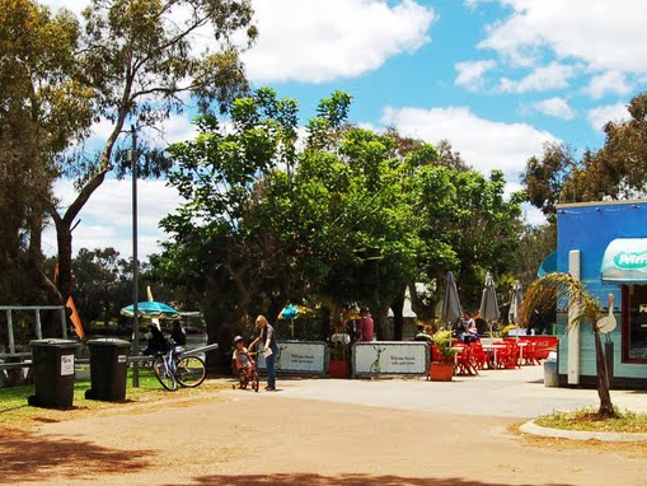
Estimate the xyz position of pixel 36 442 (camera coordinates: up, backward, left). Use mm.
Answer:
(-2528, -13032, 3627)

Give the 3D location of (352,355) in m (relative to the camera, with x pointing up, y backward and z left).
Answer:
(-2.72, -24.27, -0.72)

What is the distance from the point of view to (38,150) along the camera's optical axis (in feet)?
91.6

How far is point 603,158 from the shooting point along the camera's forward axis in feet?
161

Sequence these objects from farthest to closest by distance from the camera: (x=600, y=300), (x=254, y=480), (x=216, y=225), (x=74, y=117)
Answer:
(x=74, y=117) → (x=216, y=225) → (x=600, y=300) → (x=254, y=480)

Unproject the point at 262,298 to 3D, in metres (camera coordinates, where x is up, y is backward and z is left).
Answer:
(-1.44, -26.28, 1.56)

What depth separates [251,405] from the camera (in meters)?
17.6

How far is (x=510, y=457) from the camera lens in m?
11.2

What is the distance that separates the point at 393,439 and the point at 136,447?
10.7 feet

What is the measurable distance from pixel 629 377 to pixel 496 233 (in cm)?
2035

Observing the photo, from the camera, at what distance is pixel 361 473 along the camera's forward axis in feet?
32.3

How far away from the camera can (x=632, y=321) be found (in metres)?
20.7

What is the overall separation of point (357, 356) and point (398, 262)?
10.9 feet

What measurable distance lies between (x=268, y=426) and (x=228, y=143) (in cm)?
1251

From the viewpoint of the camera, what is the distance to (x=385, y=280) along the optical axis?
1047 inches

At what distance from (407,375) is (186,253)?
642 centimetres

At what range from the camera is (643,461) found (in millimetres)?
10897

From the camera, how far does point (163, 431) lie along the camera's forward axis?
13984 mm

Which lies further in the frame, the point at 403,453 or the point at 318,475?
the point at 403,453

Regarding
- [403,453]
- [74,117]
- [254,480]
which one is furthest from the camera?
[74,117]

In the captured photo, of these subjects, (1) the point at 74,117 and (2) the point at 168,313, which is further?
(2) the point at 168,313

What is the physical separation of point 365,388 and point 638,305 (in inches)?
236

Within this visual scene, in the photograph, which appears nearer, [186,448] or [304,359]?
[186,448]
